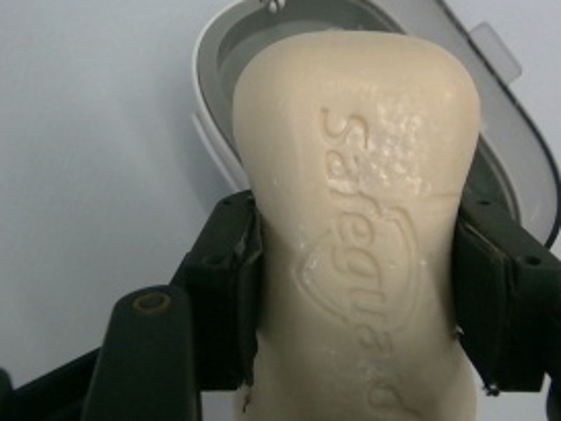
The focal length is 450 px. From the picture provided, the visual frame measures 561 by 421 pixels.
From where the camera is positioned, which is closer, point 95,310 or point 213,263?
point 213,263

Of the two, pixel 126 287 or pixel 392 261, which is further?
pixel 126 287

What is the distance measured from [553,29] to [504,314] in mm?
201

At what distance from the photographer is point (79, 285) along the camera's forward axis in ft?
0.57

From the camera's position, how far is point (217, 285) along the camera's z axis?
0.07 metres

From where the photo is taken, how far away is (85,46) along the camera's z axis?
190mm

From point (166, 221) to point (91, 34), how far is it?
0.282ft

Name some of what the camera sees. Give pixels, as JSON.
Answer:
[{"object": "open white soap dish", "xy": [518, 128]}]

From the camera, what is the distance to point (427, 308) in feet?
0.27

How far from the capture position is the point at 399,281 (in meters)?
0.08

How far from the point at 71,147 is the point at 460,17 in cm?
18.3

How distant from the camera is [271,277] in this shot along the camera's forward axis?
0.279 feet

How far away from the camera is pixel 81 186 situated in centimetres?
18.1

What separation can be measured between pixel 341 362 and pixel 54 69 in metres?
0.17

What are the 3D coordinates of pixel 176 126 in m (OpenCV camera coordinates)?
(-0.042, -0.034, 0.187)

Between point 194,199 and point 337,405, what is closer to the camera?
point 337,405

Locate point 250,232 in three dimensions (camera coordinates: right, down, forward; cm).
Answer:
(-0.5, 0.4, 8.5)

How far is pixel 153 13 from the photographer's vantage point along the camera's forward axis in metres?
0.20
